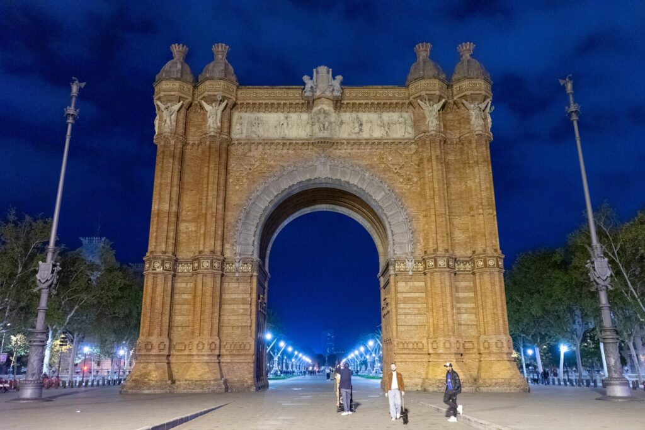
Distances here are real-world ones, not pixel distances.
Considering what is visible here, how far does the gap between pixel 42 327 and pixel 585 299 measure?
103 feet

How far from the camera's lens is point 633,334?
34438mm

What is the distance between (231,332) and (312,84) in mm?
14862

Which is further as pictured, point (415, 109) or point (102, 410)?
point (415, 109)

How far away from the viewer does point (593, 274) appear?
20797 mm

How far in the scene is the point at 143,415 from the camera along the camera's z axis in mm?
13625

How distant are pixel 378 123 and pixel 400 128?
1.36 m

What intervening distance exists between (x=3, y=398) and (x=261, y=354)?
42.4 feet

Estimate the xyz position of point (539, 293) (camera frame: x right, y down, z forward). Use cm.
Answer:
(1834, 666, 4319)

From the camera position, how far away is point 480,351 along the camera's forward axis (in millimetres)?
25812

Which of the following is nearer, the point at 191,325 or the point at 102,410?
the point at 102,410

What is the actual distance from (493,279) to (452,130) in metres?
9.01

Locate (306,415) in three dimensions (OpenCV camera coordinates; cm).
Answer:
(-46, 571, 1452)

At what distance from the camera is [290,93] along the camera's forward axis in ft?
99.5

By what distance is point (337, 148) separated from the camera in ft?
97.5

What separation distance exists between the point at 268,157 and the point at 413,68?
10.2 m

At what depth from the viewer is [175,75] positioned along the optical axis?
2959 centimetres

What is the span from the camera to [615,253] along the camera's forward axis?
27.0 metres

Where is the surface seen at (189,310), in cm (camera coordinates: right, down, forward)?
(-695, 499, 2680)

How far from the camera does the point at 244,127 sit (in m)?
30.1
